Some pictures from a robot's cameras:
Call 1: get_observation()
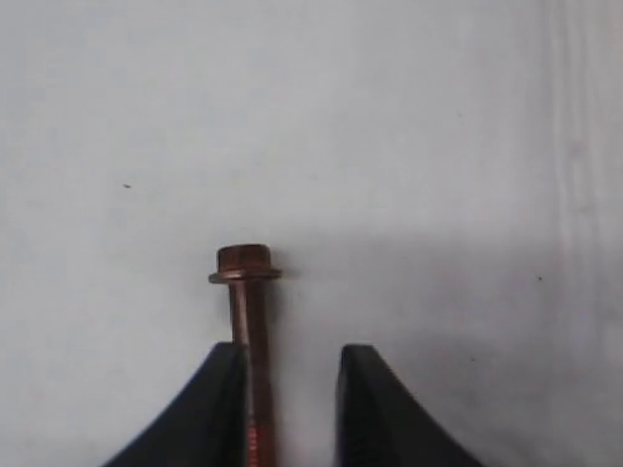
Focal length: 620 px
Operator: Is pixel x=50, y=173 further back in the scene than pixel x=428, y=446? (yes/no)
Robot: yes
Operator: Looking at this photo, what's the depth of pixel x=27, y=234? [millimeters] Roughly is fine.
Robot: The depth of pixel x=27, y=234 is 186 mm.
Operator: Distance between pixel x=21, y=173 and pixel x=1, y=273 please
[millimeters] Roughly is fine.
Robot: As the crow flies, pixel x=21, y=173 to pixel x=1, y=273 is 31 mm.
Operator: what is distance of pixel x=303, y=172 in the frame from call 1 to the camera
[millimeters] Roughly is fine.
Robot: The depth of pixel x=303, y=172 in the frame from call 1 is 186 mm.
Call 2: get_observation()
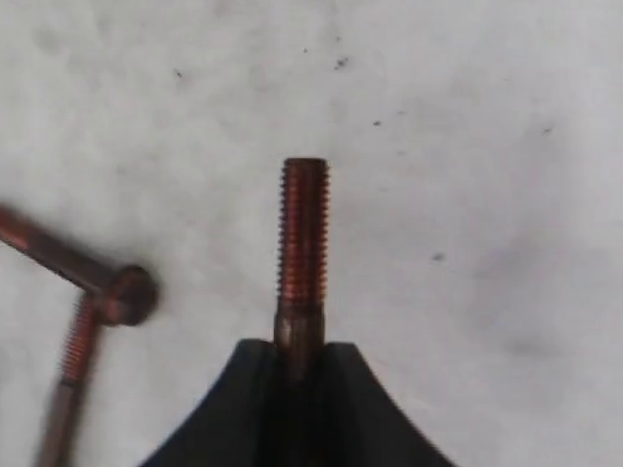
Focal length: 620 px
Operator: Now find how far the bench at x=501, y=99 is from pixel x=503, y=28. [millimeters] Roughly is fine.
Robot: From pixel x=503, y=28 to the bench at x=501, y=99 it is 20 mm.
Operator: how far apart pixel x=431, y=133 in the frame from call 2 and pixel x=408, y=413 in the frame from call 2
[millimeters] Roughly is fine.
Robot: In the real scene, pixel x=431, y=133 in the frame from call 2 and pixel x=408, y=413 in the frame from call 2 are separated by 78 mm, point to point.
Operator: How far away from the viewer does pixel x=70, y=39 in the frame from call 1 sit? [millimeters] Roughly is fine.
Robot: The depth at pixel x=70, y=39 in the frame from call 1 is 199 mm.
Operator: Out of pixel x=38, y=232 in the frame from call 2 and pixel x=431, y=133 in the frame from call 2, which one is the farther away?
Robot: Measured from the camera, the farther of pixel x=38, y=232 in the frame from call 2 and pixel x=431, y=133 in the frame from call 2 is pixel x=38, y=232 in the frame from call 2.
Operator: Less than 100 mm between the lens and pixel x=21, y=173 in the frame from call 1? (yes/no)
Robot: no
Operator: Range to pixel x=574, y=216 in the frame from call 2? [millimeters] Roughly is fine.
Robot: Seen from the camera, pixel x=574, y=216 in the frame from call 2 lies at a depth of 164 mm.
